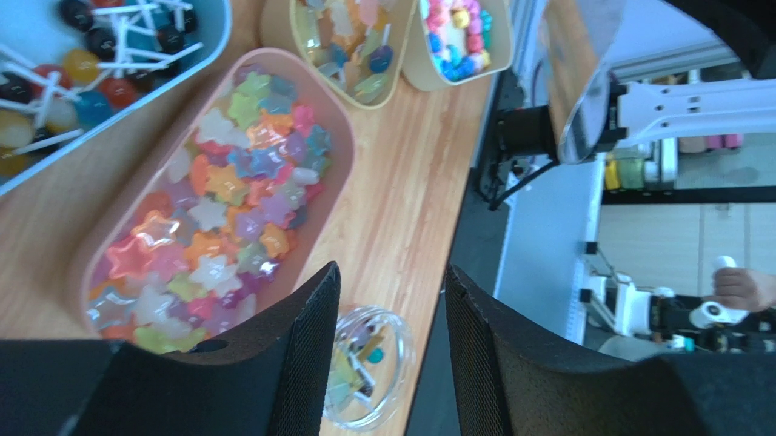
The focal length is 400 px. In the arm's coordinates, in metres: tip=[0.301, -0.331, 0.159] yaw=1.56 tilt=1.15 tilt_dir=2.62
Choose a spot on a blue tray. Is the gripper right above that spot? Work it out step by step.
Blue tray: pixel (33, 31)
Where the gripper would land: (235, 259)
Error right in the image ≈ -0.094 m
Error up in the image ≈ 0.103 m
Image right, in the arm's axes = (cos(yaw), sin(yaw)) = (cos(1.56), sin(1.56)) = (0.011, 1.000)
Image up, in the arm's axes = (-sin(yaw), cos(yaw)) = (-1.000, 0.011)
Move = error right × image right + error up × image up = -0.094 × (0.011, 1.000) + 0.103 × (-1.000, 0.011) = (-0.104, -0.093) m
New position = tip + move = (0.301, -0.331) + (-0.104, -0.093) = (0.197, -0.424) m
Length of the move = √((-0.104)² + (-0.093)²) = 0.140 m
Lined up (within 0.02 m)? 0.140 ≥ 0.02, so no
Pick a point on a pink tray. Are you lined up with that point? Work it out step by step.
Pink tray: pixel (214, 209)
Where the gripper would land: (235, 259)
Error right in the image ≈ -0.013 m
Error up in the image ≈ 0.029 m
Image right, in the arm's axes = (cos(yaw), sin(yaw)) = (cos(1.56), sin(1.56)) = (0.011, 1.000)
Image up, in the arm's axes = (-sin(yaw), cos(yaw)) = (-1.000, 0.011)
Move = error right × image right + error up × image up = -0.013 × (0.011, 1.000) + 0.029 × (-1.000, 0.011) = (-0.029, -0.013) m
New position = tip + move = (0.301, -0.331) + (-0.029, -0.013) = (0.272, -0.344) m
Length of the move = √((-0.029)² + (-0.013)²) = 0.032 m
Lined up (within 0.02 m)? 0.032 ≥ 0.02, so no
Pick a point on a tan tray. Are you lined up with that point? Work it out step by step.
Tan tray: pixel (350, 45)
Where the gripper would land: (235, 259)
Error right in the image ≈ 0.091 m
Error up in the image ≈ 0.168 m
Image right, in the arm's axes = (cos(yaw), sin(yaw)) = (cos(1.56), sin(1.56)) = (0.011, 1.000)
Image up, in the arm's axes = (-sin(yaw), cos(yaw)) = (-1.000, 0.011)
Move = error right × image right + error up × image up = 0.091 × (0.011, 1.000) + 0.168 × (-1.000, 0.011) = (-0.167, 0.093) m
New position = tip + move = (0.301, -0.331) + (-0.167, 0.093) = (0.134, -0.238) m
Length of the move = √((-0.167)² + 0.093²) = 0.191 m
Lined up (within 0.02 m)? 0.191 ≥ 0.02, so no
